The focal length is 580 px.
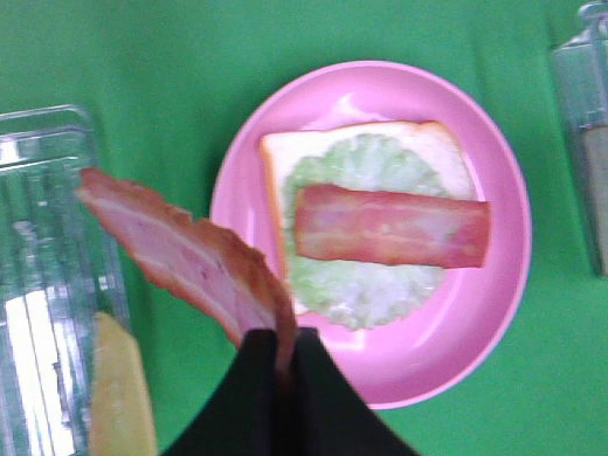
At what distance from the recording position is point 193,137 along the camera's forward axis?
34.7cm

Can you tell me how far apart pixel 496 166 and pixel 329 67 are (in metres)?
0.132

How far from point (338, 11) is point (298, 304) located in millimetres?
194

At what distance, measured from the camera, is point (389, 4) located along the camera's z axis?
39.2cm

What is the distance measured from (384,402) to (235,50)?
0.761 feet

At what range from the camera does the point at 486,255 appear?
0.396 meters

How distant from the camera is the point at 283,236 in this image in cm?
33.5

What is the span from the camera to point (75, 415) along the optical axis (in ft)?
1.046

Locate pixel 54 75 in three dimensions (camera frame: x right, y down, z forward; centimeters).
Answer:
(-14.2, -8.7, 32.3)

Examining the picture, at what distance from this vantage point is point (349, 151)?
352 millimetres

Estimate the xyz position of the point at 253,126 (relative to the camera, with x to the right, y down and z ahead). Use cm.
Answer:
(-2.9, -5.8, 32.9)

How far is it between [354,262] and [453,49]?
6.80 inches

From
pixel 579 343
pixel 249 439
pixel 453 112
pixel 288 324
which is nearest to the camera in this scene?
pixel 249 439

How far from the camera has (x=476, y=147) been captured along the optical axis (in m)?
0.389

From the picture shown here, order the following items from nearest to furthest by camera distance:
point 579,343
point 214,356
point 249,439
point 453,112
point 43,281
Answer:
point 249,439 < point 43,281 < point 214,356 < point 453,112 < point 579,343

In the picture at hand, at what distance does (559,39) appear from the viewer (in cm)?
43.5

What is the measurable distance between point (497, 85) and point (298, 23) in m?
0.151

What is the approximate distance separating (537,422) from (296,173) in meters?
0.251

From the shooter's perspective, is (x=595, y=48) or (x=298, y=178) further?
(x=595, y=48)

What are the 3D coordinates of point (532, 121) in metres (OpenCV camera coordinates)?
(0.164, -0.077, 0.426)

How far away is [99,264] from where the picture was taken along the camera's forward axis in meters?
0.327

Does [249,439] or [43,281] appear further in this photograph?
[43,281]

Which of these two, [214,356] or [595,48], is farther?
[595,48]
